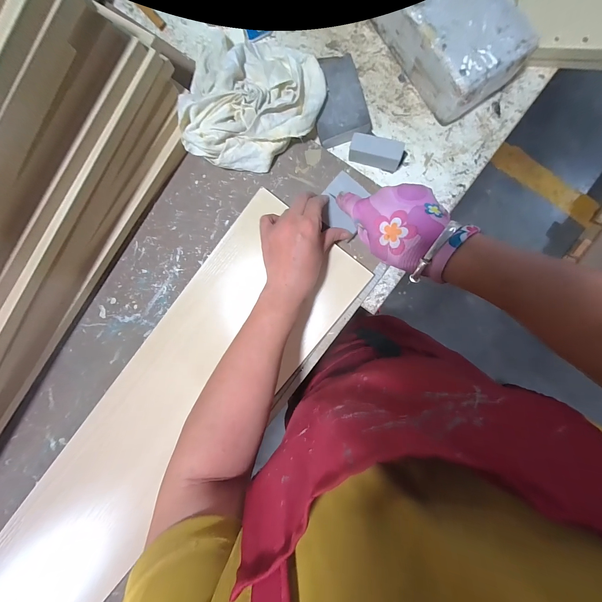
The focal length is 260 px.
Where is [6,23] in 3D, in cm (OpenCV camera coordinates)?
(-21.7, -20.5, 19.3)

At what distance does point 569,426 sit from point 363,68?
0.472 metres

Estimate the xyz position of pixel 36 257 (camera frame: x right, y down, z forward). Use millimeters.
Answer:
(-298, -49, 295)

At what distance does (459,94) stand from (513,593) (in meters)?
0.434

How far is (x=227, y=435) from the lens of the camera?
0.767ft

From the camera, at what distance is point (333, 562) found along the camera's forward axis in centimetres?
13.1

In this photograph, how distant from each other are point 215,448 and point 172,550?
6.8cm

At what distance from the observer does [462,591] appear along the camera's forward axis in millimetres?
115

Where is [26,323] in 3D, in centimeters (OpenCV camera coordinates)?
(-35.9, 3.0, 34.3)

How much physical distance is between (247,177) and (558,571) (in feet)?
1.451

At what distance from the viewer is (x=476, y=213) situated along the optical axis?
133.8 cm

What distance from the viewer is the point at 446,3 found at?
1.000ft

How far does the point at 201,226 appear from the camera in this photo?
39.1 centimetres

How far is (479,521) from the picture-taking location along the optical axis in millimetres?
131

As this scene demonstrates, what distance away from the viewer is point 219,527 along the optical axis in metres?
0.188

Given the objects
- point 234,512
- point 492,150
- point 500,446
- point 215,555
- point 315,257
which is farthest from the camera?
point 492,150

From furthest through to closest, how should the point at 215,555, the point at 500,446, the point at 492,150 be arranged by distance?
the point at 492,150 > the point at 215,555 > the point at 500,446

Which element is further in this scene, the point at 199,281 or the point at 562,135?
the point at 562,135

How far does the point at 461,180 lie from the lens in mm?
369

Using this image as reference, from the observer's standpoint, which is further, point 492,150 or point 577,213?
point 577,213

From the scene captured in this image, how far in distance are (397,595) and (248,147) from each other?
16.74 inches

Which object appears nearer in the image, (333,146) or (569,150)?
(333,146)

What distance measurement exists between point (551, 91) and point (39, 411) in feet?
6.475
